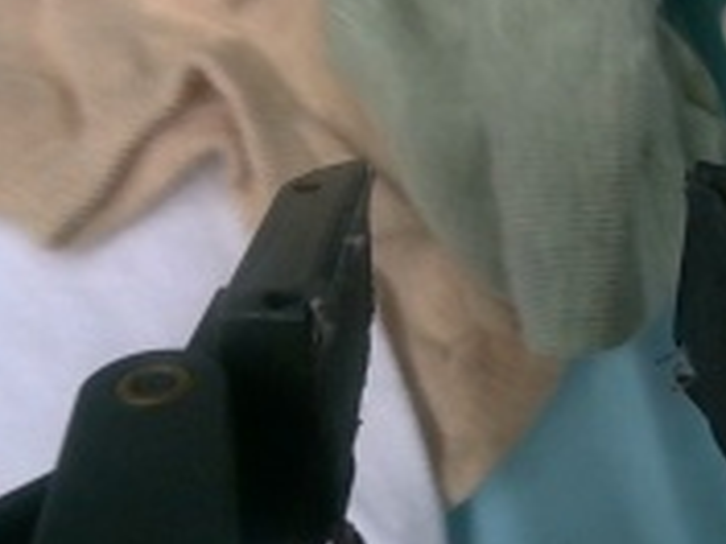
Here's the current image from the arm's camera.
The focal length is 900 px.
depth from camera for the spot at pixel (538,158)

~10.9cm

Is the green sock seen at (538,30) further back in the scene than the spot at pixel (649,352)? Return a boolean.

false

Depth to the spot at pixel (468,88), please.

~13.8cm

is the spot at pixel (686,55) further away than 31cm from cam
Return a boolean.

false

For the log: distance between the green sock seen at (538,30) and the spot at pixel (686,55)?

~5.3cm

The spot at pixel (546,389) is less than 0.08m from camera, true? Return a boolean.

false

